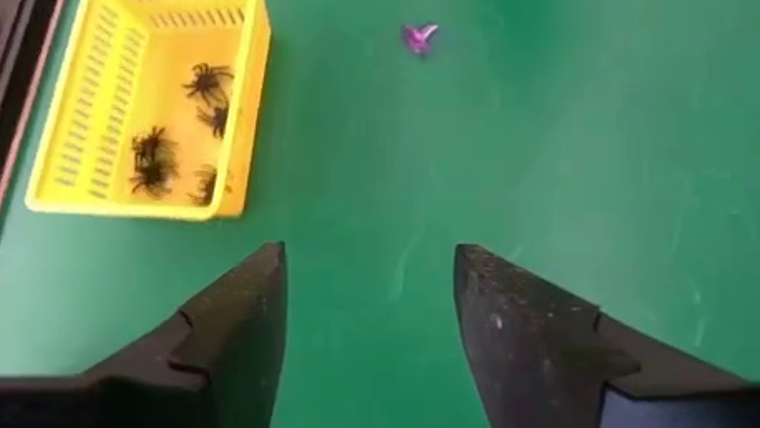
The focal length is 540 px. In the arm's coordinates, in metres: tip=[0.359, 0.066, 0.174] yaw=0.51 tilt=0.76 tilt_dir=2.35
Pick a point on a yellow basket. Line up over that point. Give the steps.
Yellow basket: pixel (156, 85)
Going straight down, the gripper lands at: (431, 336)
Error right in the picture ≈ -0.165 m
Error up in the picture ≈ 0.162 m
Picture right, in the arm's axes = (cos(yaw), sin(yaw)) = (cos(0.51), sin(0.51)) = (0.873, 0.488)
Picture up, in the arm's axes = (-sin(yaw), cos(yaw)) = (-0.488, 0.873)
Move = error right × picture right + error up × picture up = -0.165 × (0.873, 0.488) + 0.162 × (-0.488, 0.873) = (-0.223, 0.061) m
Target = tip + move = (0.359, 0.066) + (-0.223, 0.061) = (0.136, 0.127) m
Length of the move = √((-0.223)² + 0.061²) = 0.231 m
Lined up before moving (within 0.02 m)? 0.231 ≥ 0.02, so no
